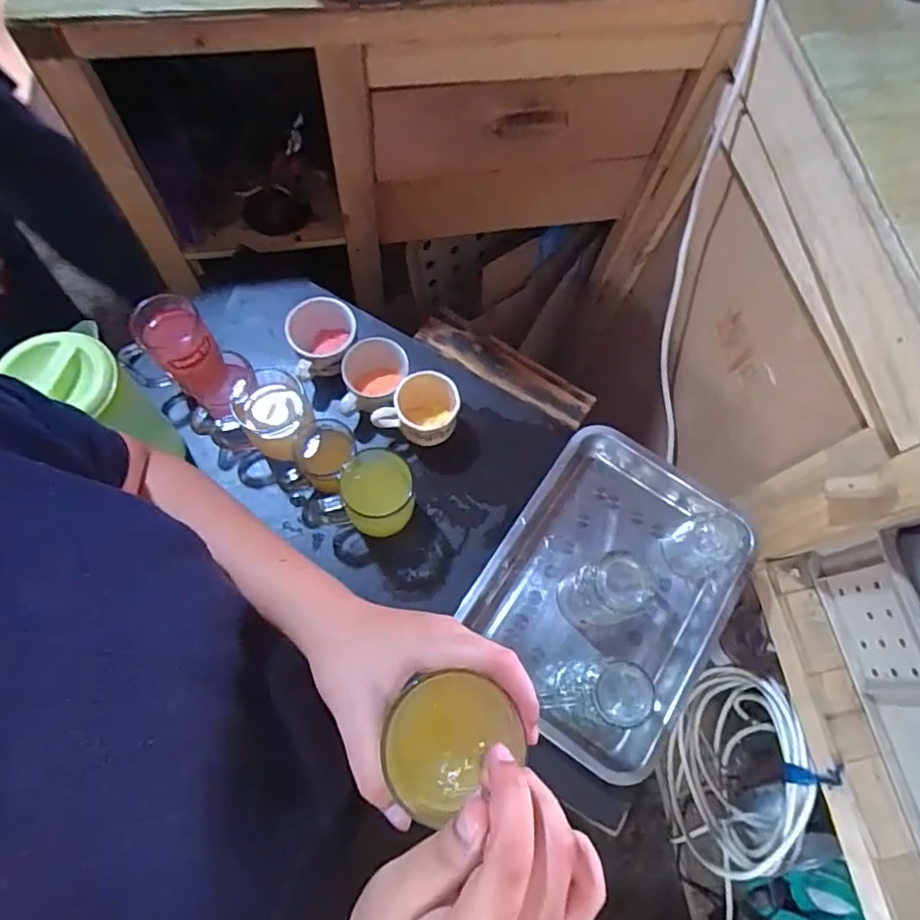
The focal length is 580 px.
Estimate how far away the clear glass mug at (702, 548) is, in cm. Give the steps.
Edges: (671, 570), (734, 520)
Actual span ≈ 9.4 cm
Span in pixels = √((734 − 671)² + (570 − 520)²) = 80 px
Distance = focal length × actual span ÷ span in pixels = 580 × 9.4 ÷ 80 = 68.2 cm
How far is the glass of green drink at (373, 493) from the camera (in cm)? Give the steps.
Edges: (378, 448), (378, 538)
Actual span ≈ 10.2 cm
Span in pixels = 538 − 448 = 90 px
Distance = focal length × actual span ÷ span in pixels = 580 × 10.2 ÷ 90 = 65.7 cm
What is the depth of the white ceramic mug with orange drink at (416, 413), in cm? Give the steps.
Edges: (375, 409), (446, 440)
Actual span ≈ 9.6 cm
Span in pixels = √((446 − 375)² + (440 − 409)²) = 77 px
Distance = focal length × actual span ÷ span in pixels = 580 × 9.6 ÷ 77 = 72.3 cm
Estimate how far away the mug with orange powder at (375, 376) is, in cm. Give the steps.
Edges: (372, 337), (372, 412)
Actual span ≈ 9.6 cm
Span in pixels = 412 − 337 = 75 px
Distance = focal length × actual span ÷ span in pixels = 580 × 9.6 ÷ 75 = 74.2 cm
